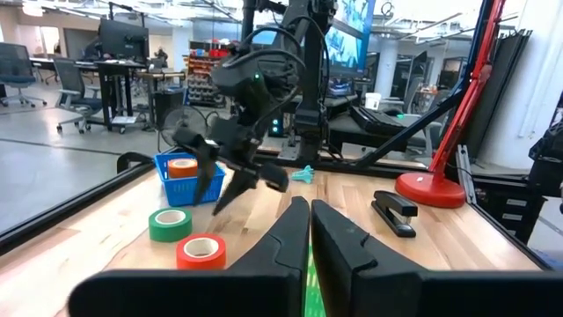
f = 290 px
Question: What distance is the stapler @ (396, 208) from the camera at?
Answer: Depth: 0.467 m.

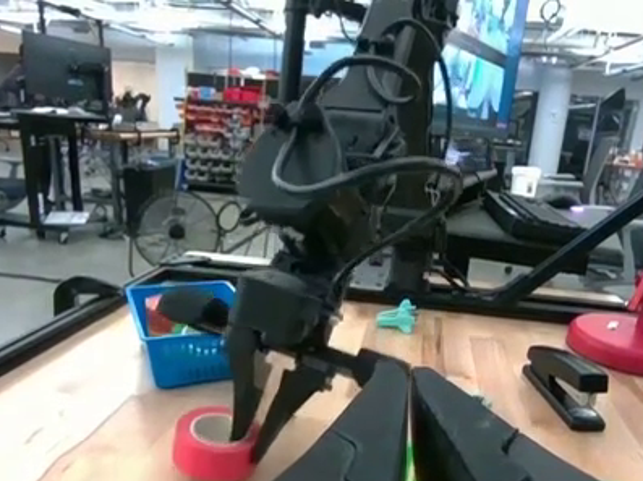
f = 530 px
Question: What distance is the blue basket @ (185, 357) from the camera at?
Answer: Depth: 0.449 m.

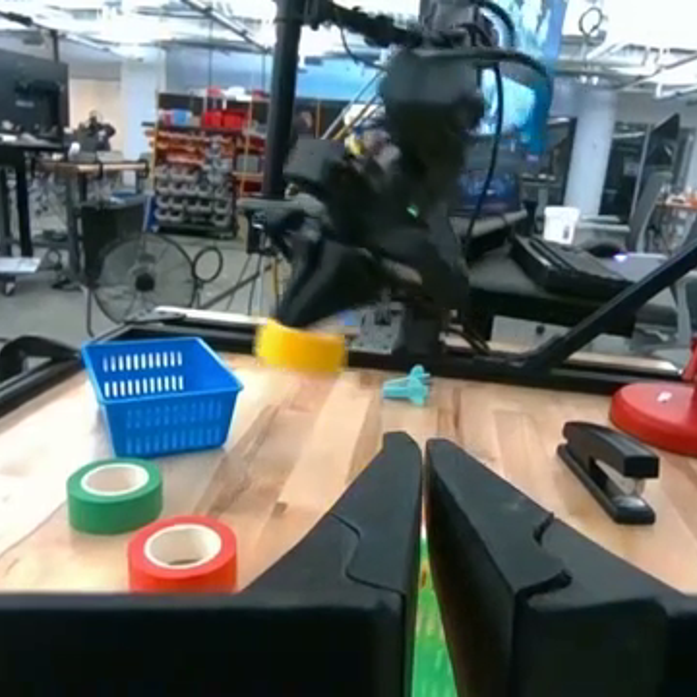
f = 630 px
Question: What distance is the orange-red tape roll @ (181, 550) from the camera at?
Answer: Depth: 0.373 m.

